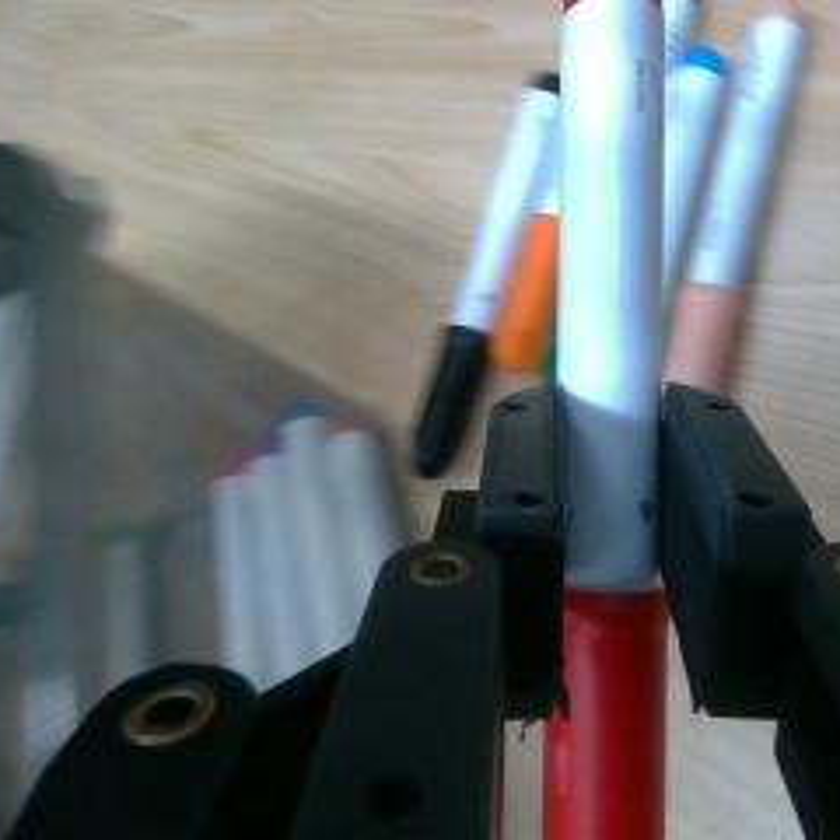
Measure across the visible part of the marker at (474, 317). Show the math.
Real size ~ 13.1 cm
Edge pixels: (429, 472), (546, 76)
Size in pixels = sqrt((546 - 429)**2 + (472 - 76)**2) = 413 px
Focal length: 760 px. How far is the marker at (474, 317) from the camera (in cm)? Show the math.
Depth = focal length * real size / size in pixels = 760 * 13.1 / 413 = 24.1 cm
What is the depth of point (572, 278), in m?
0.100
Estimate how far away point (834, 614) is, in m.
0.065
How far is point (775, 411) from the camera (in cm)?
20.0
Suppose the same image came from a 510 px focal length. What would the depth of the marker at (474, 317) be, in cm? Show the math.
Depth = focal length * real size / size in pixels = 510 * 13.1 / 413 = 16.2 cm
